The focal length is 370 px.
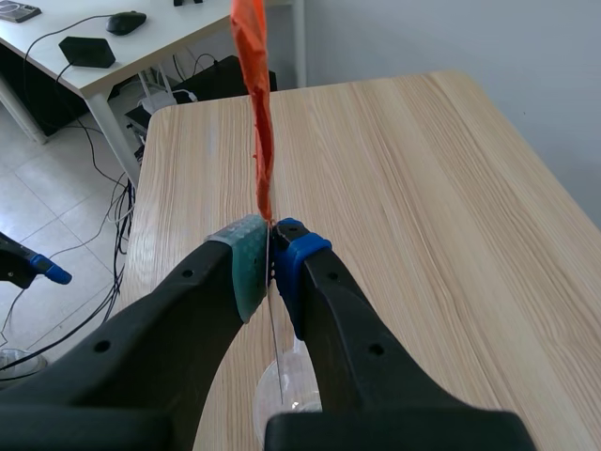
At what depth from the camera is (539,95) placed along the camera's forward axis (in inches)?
34.96

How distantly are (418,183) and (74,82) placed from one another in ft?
2.424

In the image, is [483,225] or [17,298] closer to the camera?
[483,225]

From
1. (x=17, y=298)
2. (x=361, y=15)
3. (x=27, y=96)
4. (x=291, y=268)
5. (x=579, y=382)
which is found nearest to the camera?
(x=291, y=268)

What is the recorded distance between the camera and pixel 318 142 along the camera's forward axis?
1.978 feet

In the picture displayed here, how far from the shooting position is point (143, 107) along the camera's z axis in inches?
44.76

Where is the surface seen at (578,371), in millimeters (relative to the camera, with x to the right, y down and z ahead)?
(272, 148, 362)

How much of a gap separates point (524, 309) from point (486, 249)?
0.084 metres

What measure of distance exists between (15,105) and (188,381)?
2188 mm

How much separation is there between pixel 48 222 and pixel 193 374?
180.4cm

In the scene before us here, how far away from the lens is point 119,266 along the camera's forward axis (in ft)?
4.532

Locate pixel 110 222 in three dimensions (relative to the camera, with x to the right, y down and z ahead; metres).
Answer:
(-0.817, -0.006, 1.520)

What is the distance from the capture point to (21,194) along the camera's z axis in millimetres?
1644

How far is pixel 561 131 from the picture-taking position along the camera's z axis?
0.889 m

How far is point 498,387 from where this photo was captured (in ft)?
1.172

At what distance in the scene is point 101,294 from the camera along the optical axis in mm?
1312

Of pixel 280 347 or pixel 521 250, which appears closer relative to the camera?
pixel 280 347

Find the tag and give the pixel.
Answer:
[256, 95]

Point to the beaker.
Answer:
(286, 381)
